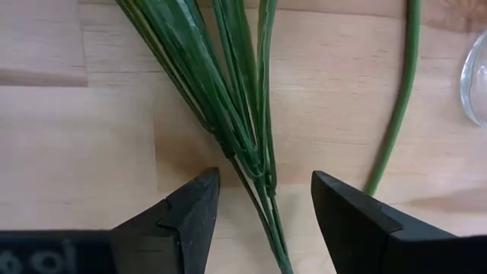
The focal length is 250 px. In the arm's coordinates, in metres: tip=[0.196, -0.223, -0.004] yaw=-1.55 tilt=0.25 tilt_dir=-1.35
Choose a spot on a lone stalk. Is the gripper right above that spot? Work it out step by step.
Lone stalk: pixel (399, 100)
Going straight down, the gripper lands at: (266, 179)
Offset right in the image ~ 0.067 m
Offset up in the image ~ 0.033 m
Image right, in the arm's axes = (cos(yaw), sin(yaw)) = (cos(-1.55), sin(-1.55)) = (0.021, -1.000)
Image up, in the arm's axes = (-sin(yaw), cos(yaw)) = (1.000, 0.021)
Move = offset right * image right + offset up * image up = 0.067 * (0.021, -1.000) + 0.033 * (1.000, 0.021) = (0.034, -0.066) m
Goal = tip + move = (0.196, -0.223) + (0.034, -0.066) = (0.230, -0.289) m
Length of the move = sqrt(0.034**2 + (-0.066)**2) = 0.074 m
Lined up (within 0.02 m)? 0.074 >= 0.02, so no
